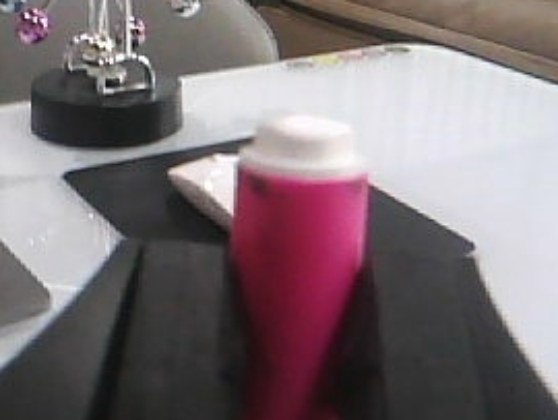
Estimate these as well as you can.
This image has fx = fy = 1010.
Order pixel (50, 385) and pixel (120, 176) by distance to the camera: which is closest?
pixel (50, 385)
Depth estimate for pixel (463, 245), please. (Unit: m)
0.560 m
whats closer to the camera pixel (191, 129) or pixel (548, 408)
pixel (548, 408)
